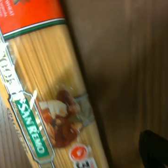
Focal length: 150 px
1. What's the forward offset of the packet @ <37, 94> from the fingertips along the tool axis?
Options: 6 cm | 9 cm | 13 cm | 4 cm
6 cm
2. Looking at the image, is the packet @ <37, 94> situated on the gripper's left or right?
Options: right | left
left
